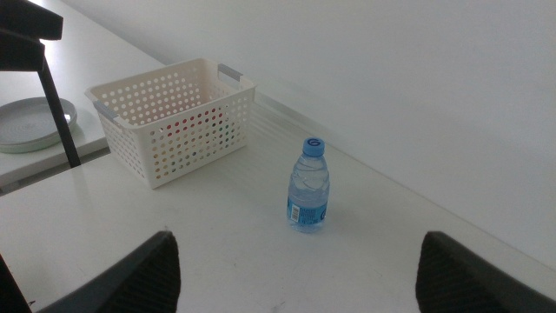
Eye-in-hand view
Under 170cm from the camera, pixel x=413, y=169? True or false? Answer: true
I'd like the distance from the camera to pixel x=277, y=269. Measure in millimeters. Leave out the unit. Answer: 577
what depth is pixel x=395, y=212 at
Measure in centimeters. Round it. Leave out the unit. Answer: 69
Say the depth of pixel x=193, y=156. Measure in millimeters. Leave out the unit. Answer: 736
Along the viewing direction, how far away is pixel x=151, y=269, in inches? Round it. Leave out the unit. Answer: 4
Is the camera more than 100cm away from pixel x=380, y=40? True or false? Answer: false
